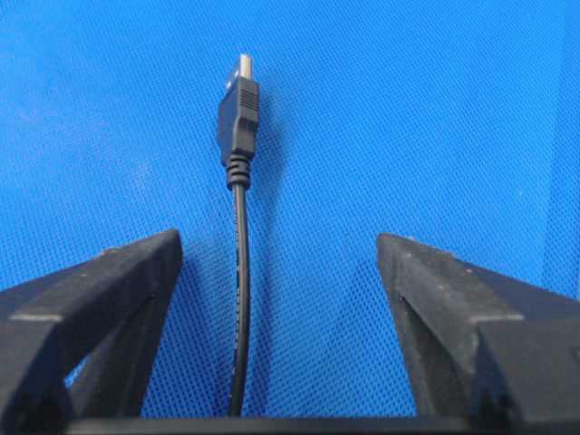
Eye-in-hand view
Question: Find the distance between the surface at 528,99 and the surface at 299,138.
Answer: From the surface at 528,99 to the surface at 299,138 it is 7.7 centimeters.

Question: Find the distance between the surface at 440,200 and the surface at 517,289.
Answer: From the surface at 440,200 to the surface at 517,289 it is 6.9 centimeters.

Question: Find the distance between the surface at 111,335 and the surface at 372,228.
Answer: From the surface at 111,335 to the surface at 372,228 it is 8.0 centimeters.

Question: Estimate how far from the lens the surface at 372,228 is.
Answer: In camera coordinates, the surface at 372,228 has a depth of 16.8 centimeters.

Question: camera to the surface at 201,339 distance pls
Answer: The surface at 201,339 has a depth from the camera of 15.2 centimeters.

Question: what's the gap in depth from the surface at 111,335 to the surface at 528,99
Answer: Relative to the camera, the surface at 528,99 is deeper than the surface at 111,335 by 7.2 centimeters.

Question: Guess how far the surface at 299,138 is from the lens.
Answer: Relative to the camera, the surface at 299,138 sits at a depth of 18.2 centimeters.

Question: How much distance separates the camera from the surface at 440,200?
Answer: Relative to the camera, the surface at 440,200 sits at a depth of 17.3 centimeters.

